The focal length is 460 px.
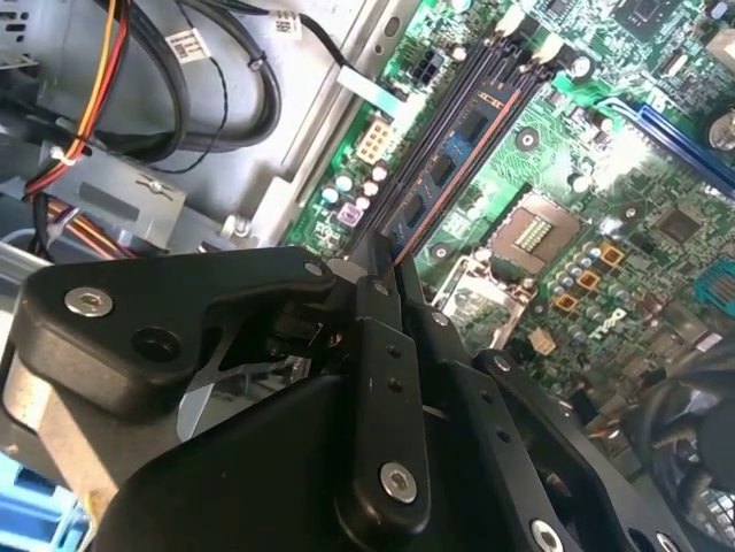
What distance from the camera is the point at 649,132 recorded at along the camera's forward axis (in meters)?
0.221

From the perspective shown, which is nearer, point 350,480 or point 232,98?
point 350,480

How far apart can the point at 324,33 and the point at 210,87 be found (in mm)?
66

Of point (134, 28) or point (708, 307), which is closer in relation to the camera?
point (134, 28)

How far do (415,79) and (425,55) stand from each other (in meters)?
0.012

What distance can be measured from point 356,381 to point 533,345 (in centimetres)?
24.0

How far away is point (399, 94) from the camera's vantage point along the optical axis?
0.214 m

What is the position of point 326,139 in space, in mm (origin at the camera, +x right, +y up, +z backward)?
(-21, 72, -240)

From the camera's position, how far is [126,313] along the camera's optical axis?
7.1 centimetres

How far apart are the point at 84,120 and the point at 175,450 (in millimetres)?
167

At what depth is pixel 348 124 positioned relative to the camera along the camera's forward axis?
0.747 feet

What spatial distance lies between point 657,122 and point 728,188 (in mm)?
60

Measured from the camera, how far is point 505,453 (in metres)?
0.076

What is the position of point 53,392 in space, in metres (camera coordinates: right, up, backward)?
(-0.046, -0.017, -0.065)

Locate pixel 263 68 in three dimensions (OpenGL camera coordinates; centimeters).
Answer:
(-5.0, 9.9, -21.7)

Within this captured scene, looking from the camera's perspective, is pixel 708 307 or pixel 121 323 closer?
pixel 121 323

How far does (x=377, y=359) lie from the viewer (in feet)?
0.284

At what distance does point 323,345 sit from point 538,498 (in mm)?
58

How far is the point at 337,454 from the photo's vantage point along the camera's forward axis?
71 mm

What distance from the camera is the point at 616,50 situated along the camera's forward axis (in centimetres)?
20.9

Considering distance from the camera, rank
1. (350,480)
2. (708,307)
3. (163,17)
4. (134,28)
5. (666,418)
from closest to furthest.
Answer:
(350,480)
(134,28)
(163,17)
(666,418)
(708,307)

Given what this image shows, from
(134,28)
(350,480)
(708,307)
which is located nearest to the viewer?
(350,480)

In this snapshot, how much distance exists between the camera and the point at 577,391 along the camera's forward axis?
312 mm
